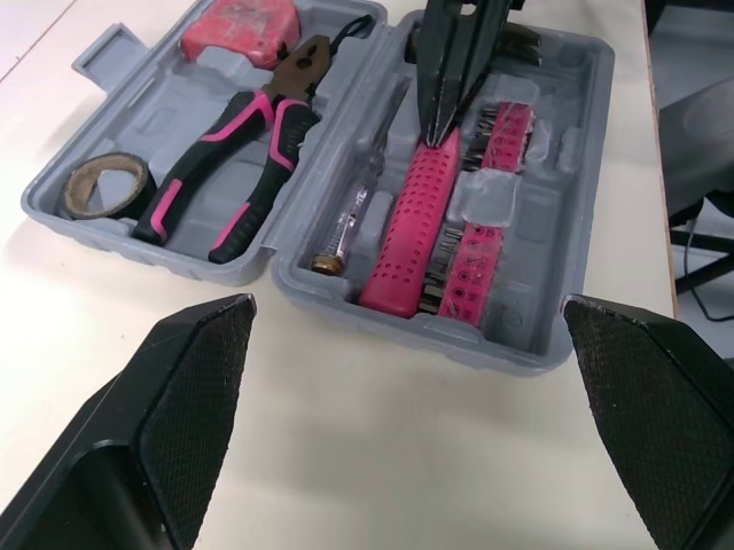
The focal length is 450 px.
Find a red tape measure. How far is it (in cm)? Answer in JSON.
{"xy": [242, 26], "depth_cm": 26.4}
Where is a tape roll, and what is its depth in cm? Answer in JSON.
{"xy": [106, 185], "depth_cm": 22.2}
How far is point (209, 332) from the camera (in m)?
0.077
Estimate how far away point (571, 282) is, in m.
0.177
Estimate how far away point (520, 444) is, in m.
0.164
